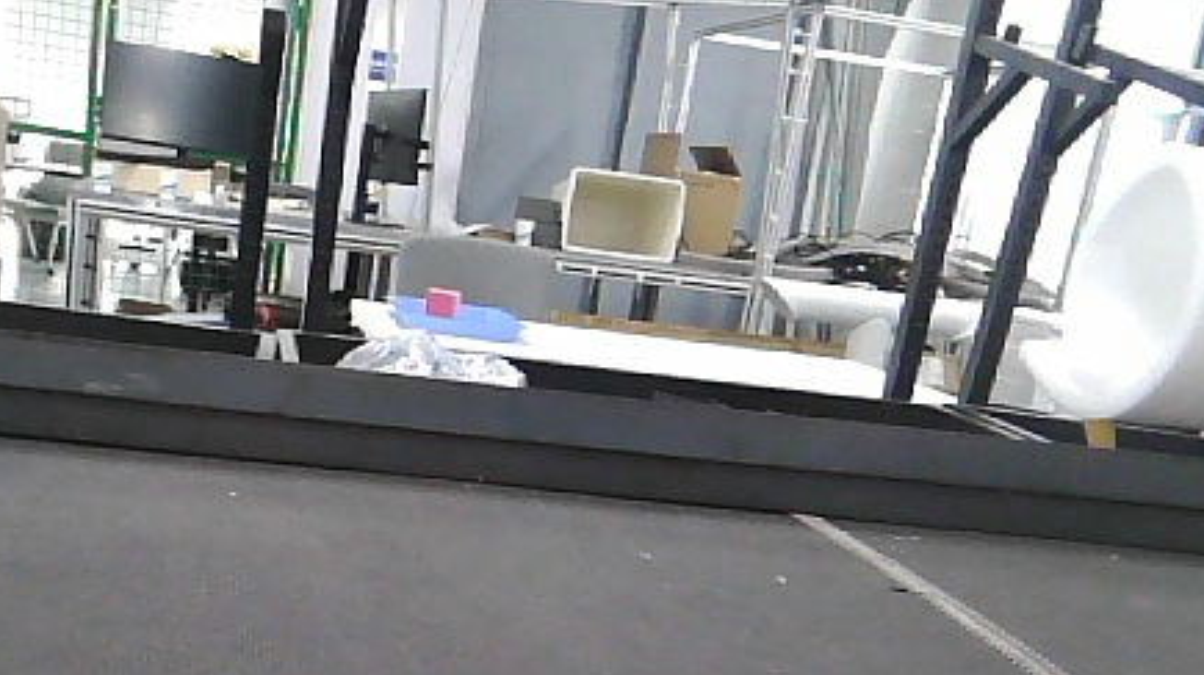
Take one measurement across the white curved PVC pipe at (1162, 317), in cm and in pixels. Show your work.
Physical span: about 32.0 cm
Endpoints: (1158, 423), (1169, 146)
Span in pixels = sqrt((1169 - 1158)^2 + (423 - 146)^2) = 277 px
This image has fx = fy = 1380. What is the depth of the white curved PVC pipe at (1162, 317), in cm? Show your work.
Distance = focal length * physical span / span in pixels = 1380 * 32.0 / 277 = 159.4 cm
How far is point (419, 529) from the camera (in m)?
0.959
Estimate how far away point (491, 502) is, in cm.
105.4
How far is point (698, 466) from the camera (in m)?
1.127
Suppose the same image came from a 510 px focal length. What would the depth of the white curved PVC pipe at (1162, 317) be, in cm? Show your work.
Distance = focal length * physical span / span in pixels = 510 * 32.0 / 277 = 58.9 cm
